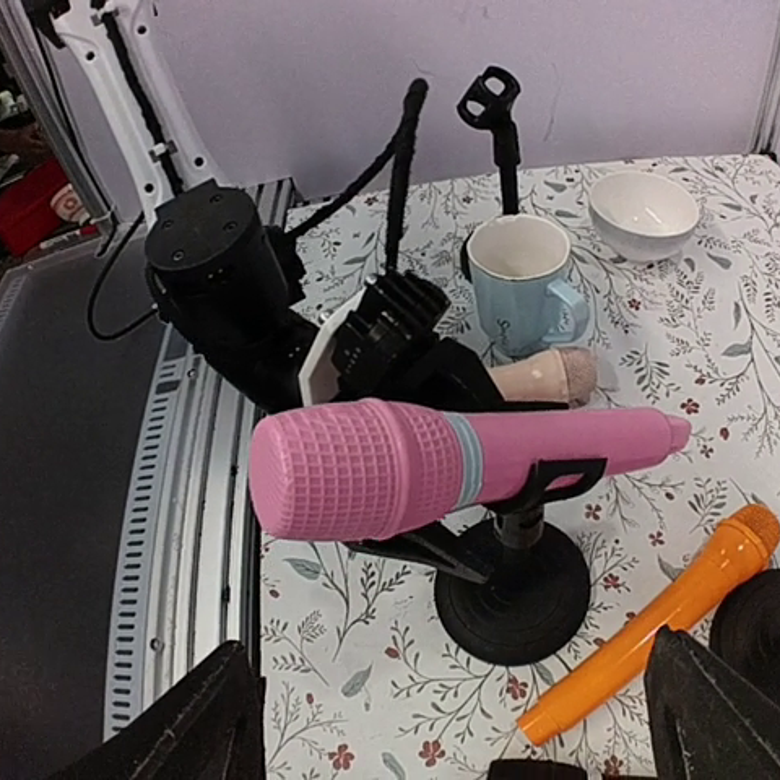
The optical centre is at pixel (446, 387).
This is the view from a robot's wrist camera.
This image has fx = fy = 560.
Suppose the camera sits at the origin with axes x right, y down, z forward. Where, in centimeters, is the mug?
[6.4, -11.6, 46.3]
